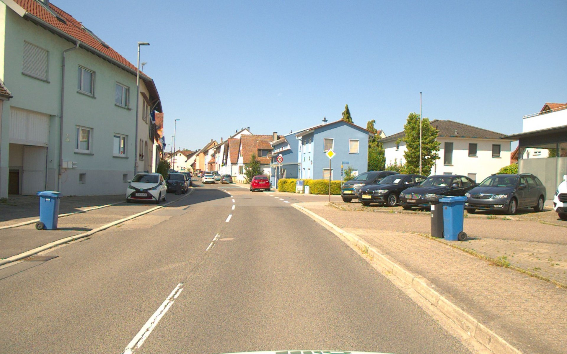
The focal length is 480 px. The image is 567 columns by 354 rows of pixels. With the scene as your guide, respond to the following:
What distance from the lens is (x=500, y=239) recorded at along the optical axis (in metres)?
10.7

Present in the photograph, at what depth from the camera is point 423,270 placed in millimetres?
7099

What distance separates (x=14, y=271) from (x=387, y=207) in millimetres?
15663

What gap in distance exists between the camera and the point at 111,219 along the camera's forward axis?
51.5ft

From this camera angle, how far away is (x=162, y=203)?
2430cm

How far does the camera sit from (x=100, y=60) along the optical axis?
25.6 m

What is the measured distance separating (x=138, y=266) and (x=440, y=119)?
1920 inches

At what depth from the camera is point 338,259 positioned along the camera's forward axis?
8744 millimetres

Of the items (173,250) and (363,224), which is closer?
(173,250)

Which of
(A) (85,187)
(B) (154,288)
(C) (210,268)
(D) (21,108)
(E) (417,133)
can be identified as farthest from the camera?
(E) (417,133)

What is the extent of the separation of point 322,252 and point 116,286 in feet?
14.0

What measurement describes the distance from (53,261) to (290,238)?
17.1 ft

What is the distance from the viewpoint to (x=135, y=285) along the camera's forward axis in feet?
21.7

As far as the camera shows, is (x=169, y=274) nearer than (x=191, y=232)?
Yes

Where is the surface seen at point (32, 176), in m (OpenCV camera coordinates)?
(-11.48, 0.11, 21.38)

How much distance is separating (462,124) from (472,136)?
11.3ft

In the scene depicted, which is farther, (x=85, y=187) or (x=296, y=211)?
(x=85, y=187)

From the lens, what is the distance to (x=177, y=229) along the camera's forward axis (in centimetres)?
1358

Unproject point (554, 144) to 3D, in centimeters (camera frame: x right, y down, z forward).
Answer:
(1498, -161, 2684)

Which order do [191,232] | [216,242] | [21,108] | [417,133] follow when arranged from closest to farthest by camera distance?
[216,242] < [191,232] < [21,108] < [417,133]

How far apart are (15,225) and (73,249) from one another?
3.95 m

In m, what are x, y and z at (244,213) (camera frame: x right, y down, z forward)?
(-1.73, 1.52, 19.13)

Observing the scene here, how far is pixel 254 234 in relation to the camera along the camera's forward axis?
12215 mm
